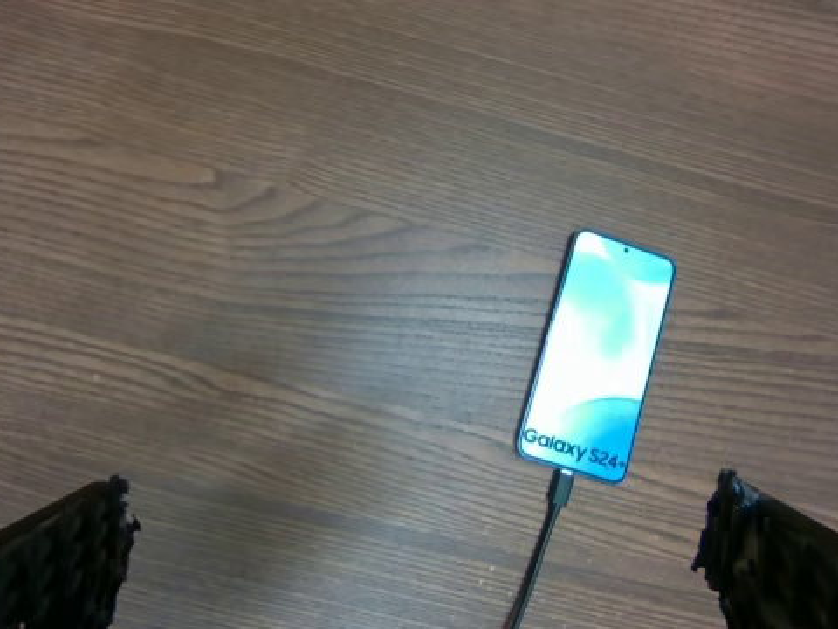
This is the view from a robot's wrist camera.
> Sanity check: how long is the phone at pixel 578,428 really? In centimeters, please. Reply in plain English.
Measured end to end, the phone at pixel 578,428 is approximately 16 cm.
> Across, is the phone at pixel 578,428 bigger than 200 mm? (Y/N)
N.
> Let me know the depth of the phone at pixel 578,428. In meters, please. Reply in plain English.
From the viewpoint of this photo, the phone at pixel 578,428 is 0.37 m away.
